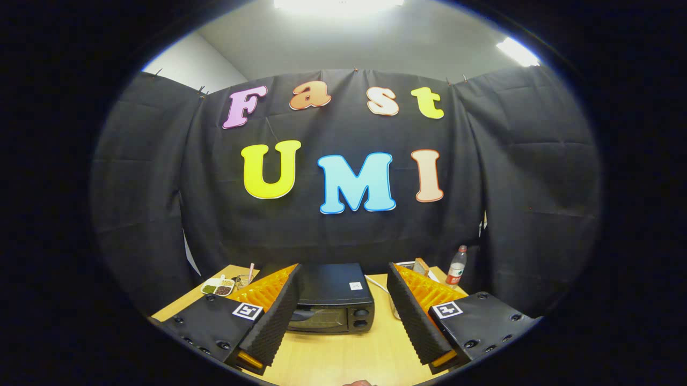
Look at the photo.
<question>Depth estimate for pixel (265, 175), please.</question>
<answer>75.5 cm</answer>
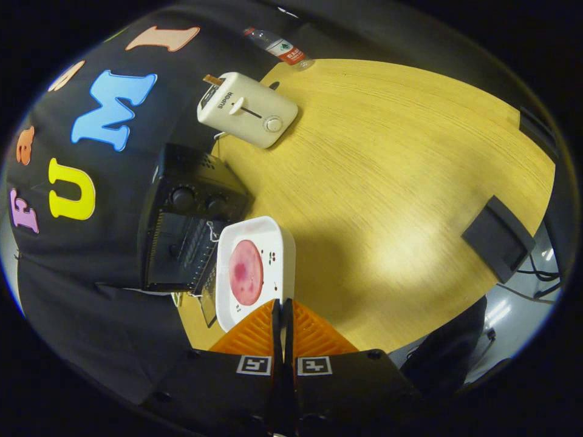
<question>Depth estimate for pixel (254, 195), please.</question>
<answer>40.4 cm</answer>
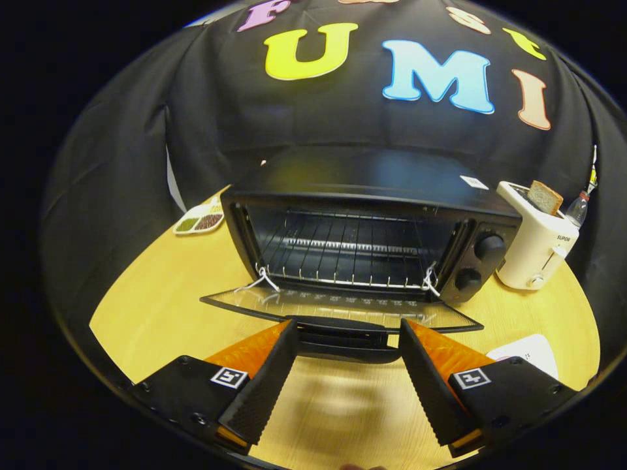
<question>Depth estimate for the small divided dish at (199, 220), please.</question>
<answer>48.6 cm</answer>
